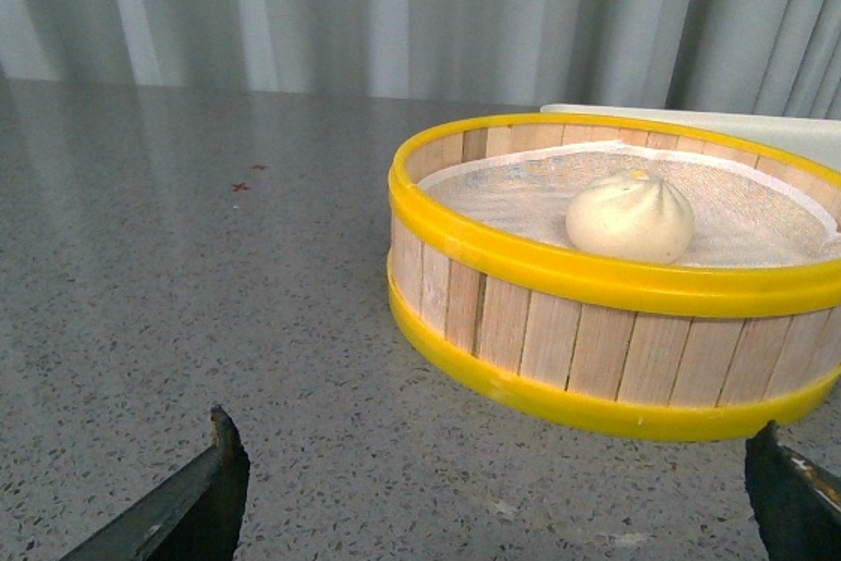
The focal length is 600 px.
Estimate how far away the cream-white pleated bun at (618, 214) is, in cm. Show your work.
Real size: about 5.6 cm
Edges: (569, 209), (693, 222)
Apparent size = sqrt((693 - 569)^2 + (222 - 209)^2) = 125 px
Depth = focal length * real size / apparent size = 600 * 5.6 / 125 = 26.9 cm
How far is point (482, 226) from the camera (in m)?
0.207
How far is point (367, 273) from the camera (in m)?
0.319
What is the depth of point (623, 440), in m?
0.216
